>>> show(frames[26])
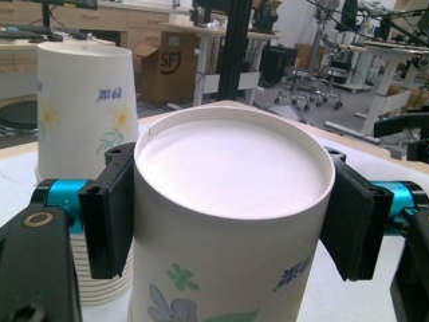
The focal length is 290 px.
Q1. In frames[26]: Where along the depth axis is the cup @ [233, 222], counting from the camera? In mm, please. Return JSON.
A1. {"result_mm": 70}

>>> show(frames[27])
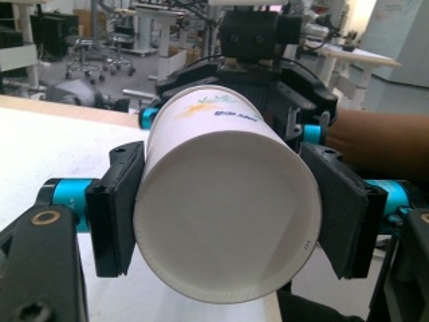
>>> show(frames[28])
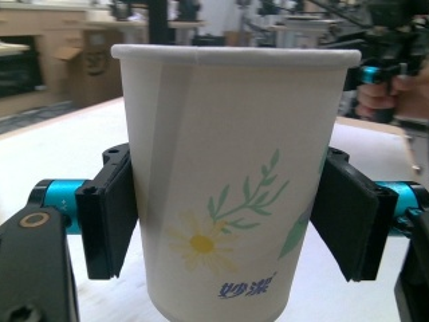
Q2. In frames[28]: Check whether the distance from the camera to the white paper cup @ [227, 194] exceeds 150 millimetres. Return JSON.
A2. {"result": false}

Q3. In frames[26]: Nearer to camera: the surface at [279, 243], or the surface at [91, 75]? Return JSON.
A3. {"result": "surface at [279, 243]"}

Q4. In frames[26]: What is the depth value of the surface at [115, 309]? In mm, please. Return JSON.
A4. {"result_mm": 217}

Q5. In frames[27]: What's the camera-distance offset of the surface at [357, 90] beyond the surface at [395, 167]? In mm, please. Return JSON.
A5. {"result_mm": 2308}

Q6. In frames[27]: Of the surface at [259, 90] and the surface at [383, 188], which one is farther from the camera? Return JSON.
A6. {"result": "surface at [259, 90]"}

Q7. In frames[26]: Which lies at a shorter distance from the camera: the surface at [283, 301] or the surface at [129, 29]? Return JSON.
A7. {"result": "surface at [283, 301]"}

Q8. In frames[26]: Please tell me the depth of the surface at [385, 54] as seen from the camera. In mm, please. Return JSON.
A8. {"result_mm": 1484}

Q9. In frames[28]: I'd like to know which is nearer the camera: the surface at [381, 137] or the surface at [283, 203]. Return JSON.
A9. {"result": "surface at [283, 203]"}

